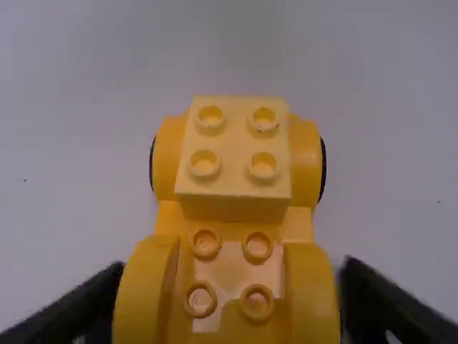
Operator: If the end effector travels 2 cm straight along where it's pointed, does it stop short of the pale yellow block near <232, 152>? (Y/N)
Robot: N.
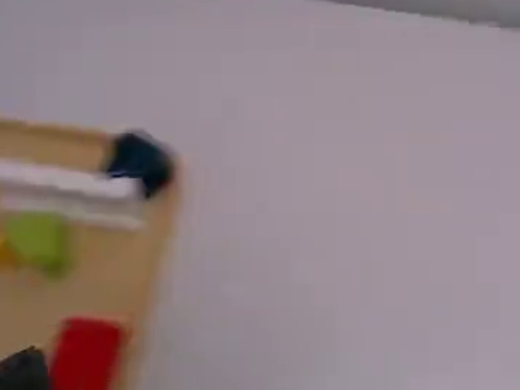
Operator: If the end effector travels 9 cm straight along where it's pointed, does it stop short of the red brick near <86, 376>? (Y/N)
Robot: Y.
